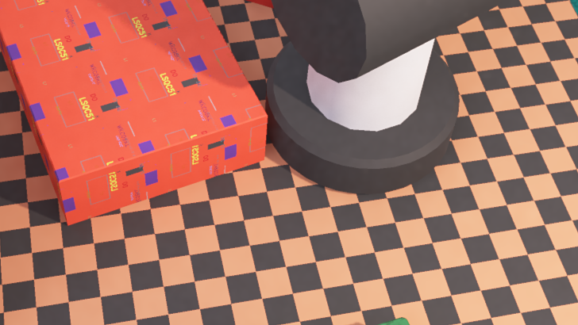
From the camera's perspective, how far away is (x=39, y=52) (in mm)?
610

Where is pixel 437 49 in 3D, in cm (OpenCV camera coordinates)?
(10.4, -7.9, 69.6)

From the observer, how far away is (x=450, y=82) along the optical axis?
0.632m

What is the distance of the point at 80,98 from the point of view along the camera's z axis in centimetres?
59.1

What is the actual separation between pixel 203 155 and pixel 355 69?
0.408 feet

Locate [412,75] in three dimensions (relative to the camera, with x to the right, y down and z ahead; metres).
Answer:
(0.071, -0.050, 0.573)

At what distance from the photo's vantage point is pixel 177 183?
1.992 feet

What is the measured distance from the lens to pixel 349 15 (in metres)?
0.498

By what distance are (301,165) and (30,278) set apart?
0.176 metres

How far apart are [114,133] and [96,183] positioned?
0.031 metres

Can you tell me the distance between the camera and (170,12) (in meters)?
0.637

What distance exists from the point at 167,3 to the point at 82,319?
0.214 metres

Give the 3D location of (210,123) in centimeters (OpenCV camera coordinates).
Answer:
(-4.6, -2.3, 58.6)

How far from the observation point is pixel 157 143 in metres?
0.574

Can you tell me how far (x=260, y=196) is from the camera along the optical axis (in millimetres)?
614

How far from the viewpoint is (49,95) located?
1.937 feet
